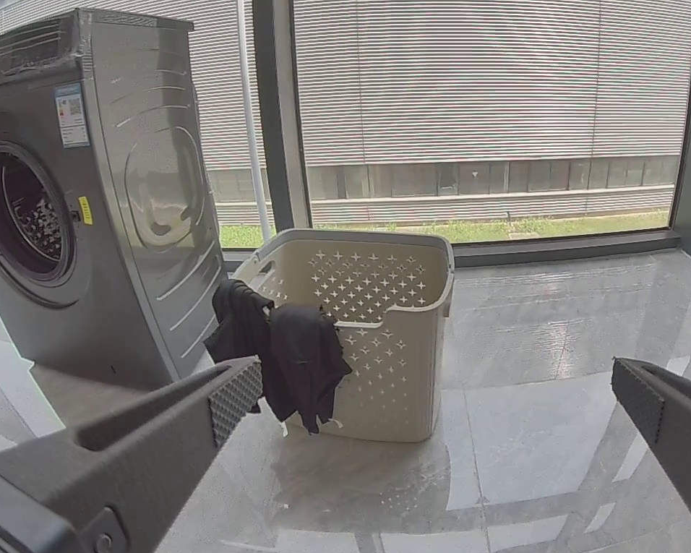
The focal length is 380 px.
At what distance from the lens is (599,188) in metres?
1.125

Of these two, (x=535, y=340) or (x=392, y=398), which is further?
(x=535, y=340)

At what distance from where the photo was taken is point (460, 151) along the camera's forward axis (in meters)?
1.127

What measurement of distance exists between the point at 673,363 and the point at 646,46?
1.020 m

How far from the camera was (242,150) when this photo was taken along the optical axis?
1226 mm

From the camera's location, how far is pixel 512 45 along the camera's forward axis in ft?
3.001

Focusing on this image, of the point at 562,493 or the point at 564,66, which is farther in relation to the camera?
the point at 564,66

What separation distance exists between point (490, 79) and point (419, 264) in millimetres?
675

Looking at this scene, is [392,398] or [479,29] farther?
[479,29]

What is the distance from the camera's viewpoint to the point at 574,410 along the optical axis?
2.352 ft

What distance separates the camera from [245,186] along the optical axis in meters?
1.295

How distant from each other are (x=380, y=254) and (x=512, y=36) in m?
0.797

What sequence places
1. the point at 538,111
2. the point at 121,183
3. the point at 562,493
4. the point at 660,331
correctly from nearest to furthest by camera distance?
the point at 562,493
the point at 121,183
the point at 660,331
the point at 538,111

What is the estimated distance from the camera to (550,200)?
1177 millimetres

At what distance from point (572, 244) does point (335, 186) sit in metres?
0.878

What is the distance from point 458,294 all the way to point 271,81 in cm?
84.3

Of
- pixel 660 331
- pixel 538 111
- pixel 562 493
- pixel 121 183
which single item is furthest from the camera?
pixel 538 111

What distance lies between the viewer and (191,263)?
95.0 cm

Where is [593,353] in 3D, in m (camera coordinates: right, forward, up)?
(0.602, 0.832, -0.225)

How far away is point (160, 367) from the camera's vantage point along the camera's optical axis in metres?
0.856

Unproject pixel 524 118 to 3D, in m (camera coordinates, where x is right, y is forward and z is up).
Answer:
(0.569, 1.036, 0.491)

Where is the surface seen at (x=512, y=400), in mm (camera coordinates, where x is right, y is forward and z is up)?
(349, 782, -289)

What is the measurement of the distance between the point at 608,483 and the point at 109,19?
124.4 cm
